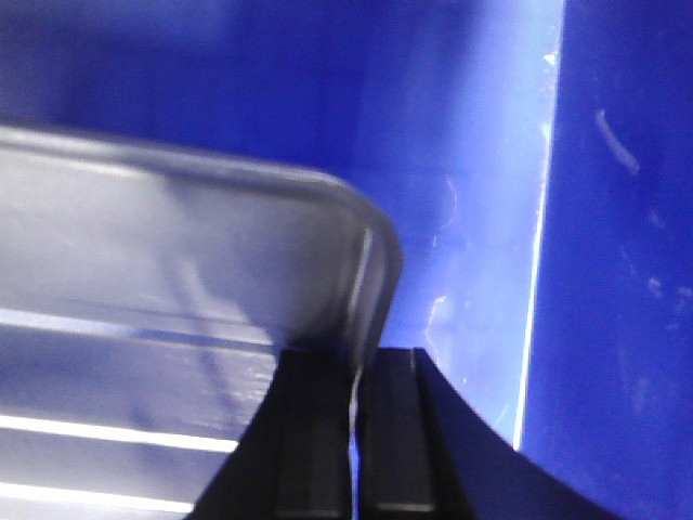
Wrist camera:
In this image, which is closer: the point at <356, 360> or the point at <9, 468>? point at <356, 360>
In this image, which is closer: the point at <250, 501> or the point at <23, 328>? point at <250, 501>
In this image, which is closer: the point at <193, 329> or the point at <440, 442>? point at <440, 442>
Is the point at <364, 346> less than 1.8 inches from the camera? Answer yes or no. no
